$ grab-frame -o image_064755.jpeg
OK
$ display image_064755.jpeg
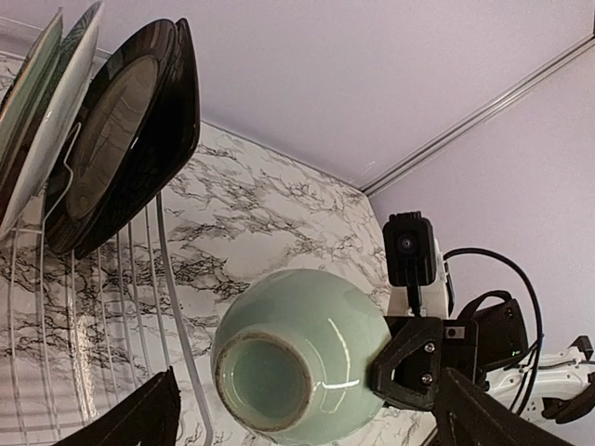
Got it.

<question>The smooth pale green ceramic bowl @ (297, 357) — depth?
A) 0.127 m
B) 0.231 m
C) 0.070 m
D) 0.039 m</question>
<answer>A) 0.127 m</answer>
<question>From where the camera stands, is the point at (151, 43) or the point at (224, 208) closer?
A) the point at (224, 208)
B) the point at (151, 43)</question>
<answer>B) the point at (151, 43)</answer>
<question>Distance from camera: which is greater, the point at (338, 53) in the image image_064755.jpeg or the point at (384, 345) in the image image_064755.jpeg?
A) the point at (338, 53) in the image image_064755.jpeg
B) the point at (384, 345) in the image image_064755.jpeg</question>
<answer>A) the point at (338, 53) in the image image_064755.jpeg</answer>
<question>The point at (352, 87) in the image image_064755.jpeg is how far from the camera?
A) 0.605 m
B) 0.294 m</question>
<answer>A) 0.605 m</answer>
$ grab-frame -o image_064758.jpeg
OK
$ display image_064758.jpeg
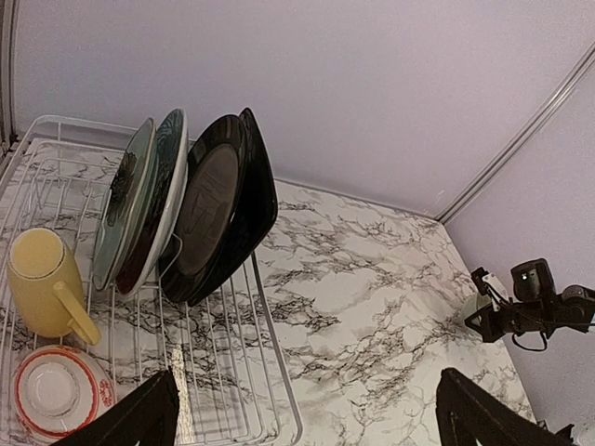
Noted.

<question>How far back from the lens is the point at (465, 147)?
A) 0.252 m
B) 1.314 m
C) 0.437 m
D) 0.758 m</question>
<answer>D) 0.758 m</answer>
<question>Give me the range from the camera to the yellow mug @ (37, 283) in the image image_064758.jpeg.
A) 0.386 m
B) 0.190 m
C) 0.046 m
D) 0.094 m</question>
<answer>B) 0.190 m</answer>
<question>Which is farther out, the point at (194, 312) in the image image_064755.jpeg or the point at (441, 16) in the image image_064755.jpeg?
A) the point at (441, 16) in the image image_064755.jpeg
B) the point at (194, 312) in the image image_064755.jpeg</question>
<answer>A) the point at (441, 16) in the image image_064755.jpeg</answer>
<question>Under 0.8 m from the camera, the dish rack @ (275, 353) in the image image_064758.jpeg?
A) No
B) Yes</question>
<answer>B) Yes</answer>
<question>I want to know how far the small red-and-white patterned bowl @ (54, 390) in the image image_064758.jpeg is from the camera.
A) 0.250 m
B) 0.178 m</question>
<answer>B) 0.178 m</answer>
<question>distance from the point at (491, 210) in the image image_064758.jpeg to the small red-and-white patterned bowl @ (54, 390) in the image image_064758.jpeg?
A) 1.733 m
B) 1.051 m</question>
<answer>B) 1.051 m</answer>
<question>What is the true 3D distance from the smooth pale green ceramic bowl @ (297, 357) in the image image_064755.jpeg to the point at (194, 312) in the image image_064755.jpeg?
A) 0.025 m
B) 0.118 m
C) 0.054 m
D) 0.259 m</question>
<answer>D) 0.259 m</answer>
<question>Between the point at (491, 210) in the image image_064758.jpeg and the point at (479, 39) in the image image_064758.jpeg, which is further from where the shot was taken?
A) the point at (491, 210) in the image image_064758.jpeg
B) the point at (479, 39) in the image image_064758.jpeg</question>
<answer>A) the point at (491, 210) in the image image_064758.jpeg</answer>
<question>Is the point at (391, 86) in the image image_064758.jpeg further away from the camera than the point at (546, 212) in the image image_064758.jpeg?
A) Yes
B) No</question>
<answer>B) No</answer>
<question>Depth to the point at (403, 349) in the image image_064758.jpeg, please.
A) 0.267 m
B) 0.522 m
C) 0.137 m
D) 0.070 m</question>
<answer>B) 0.522 m</answer>
